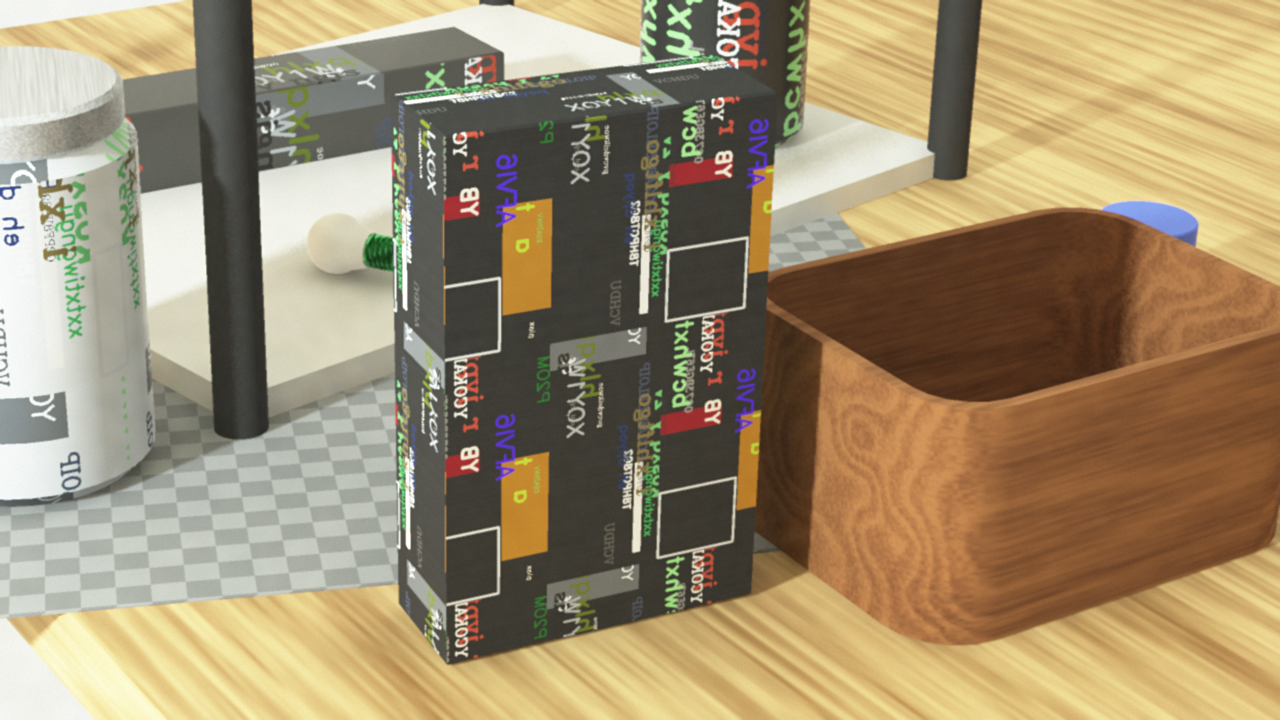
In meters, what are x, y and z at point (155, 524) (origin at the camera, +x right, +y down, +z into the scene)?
(-0.159, 0.054, 0.797)

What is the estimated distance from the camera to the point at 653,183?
2.262ft

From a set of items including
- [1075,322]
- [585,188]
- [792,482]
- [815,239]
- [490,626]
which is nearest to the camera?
[585,188]

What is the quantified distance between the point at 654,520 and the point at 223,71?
211 millimetres

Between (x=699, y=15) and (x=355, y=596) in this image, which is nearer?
(x=355, y=596)

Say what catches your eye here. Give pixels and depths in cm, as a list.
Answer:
- box (578, 347): 70.0 cm

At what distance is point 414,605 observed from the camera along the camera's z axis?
740mm

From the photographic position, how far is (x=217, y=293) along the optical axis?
83.3 centimetres

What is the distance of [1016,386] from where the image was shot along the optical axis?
879 mm

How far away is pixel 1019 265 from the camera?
0.857m

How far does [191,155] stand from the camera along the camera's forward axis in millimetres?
1044

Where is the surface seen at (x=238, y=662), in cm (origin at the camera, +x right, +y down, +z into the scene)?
(-11.9, 9.0, 72.3)

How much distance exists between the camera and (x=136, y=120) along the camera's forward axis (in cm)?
102.3

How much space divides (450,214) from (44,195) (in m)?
0.165

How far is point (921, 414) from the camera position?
715 millimetres

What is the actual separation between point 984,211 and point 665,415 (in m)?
0.395

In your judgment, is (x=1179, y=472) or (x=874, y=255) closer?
(x=1179, y=472)

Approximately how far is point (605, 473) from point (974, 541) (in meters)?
0.112
